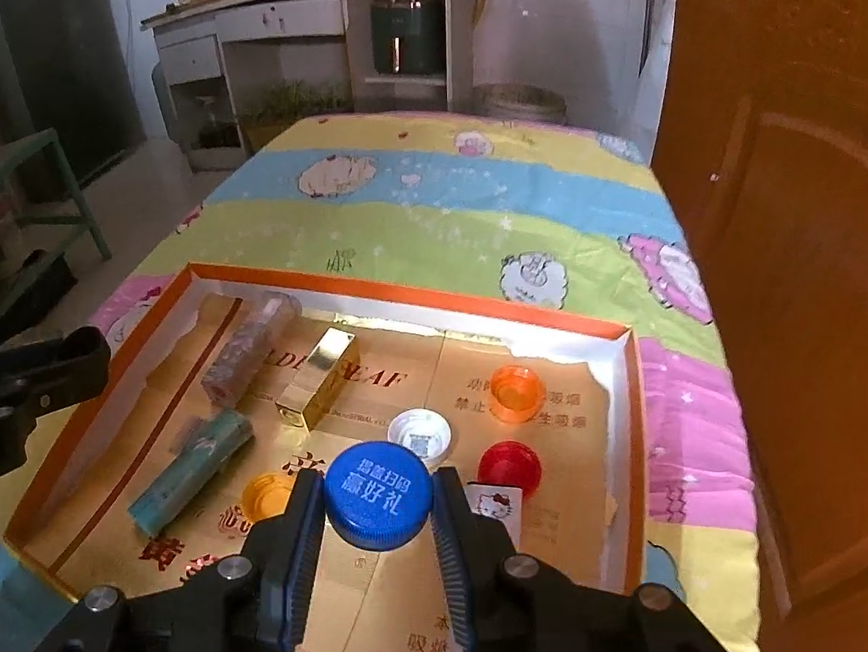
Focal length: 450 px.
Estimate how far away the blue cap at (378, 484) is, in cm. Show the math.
True size ≈ 3.0 cm
Opposite edges: (378, 441), (378, 550)
Size in pixels = 550 − 441 = 109 px
Distance = focal length × true size ÷ size in pixels = 450 × 3.0 ÷ 109 = 12.4 cm
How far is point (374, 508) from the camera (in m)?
0.111
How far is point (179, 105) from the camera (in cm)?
153.1
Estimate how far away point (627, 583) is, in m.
0.151
